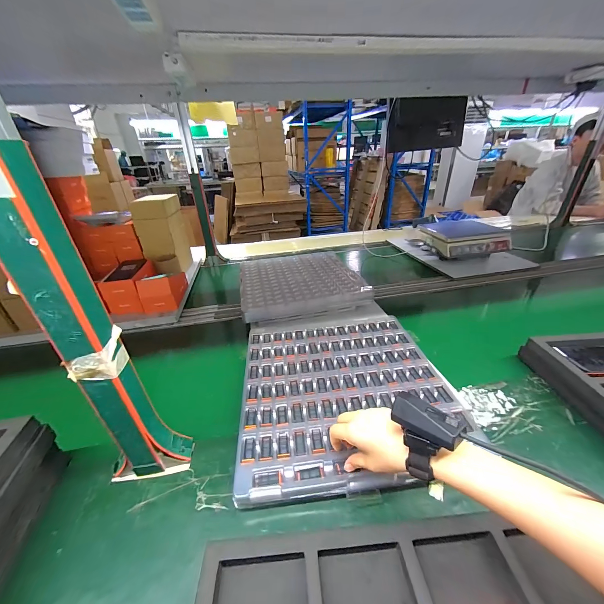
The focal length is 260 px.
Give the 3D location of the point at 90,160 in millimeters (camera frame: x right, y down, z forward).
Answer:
(-762, -509, 942)

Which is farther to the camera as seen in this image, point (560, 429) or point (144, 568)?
point (560, 429)

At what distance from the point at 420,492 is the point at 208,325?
1.040 m

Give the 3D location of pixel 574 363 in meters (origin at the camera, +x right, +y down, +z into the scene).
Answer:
(0.549, 0.123, 0.527)

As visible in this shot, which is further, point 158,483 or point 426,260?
point 426,260

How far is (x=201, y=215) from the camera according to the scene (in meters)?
1.129

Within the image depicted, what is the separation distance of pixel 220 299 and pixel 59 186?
70.7 cm

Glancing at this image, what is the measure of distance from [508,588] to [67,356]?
1.852 ft

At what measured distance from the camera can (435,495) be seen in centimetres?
38.8

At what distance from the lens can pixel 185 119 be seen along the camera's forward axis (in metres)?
0.981

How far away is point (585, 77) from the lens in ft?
3.318

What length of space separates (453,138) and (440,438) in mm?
1482

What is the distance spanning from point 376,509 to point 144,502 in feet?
1.135

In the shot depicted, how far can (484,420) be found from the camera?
1.611ft

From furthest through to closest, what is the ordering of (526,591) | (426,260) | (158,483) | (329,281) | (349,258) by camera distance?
1. (349,258)
2. (426,260)
3. (329,281)
4. (158,483)
5. (526,591)

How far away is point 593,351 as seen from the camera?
1.798 feet

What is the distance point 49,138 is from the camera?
0.769 m

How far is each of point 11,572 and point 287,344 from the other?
0.513 meters

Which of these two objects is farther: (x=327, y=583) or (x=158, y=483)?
(x=158, y=483)

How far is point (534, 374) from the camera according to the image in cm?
57.3

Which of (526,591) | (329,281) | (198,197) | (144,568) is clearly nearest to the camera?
(526,591)

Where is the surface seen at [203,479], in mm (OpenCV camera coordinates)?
(-158, 284, 417)

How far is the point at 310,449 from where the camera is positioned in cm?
41.5
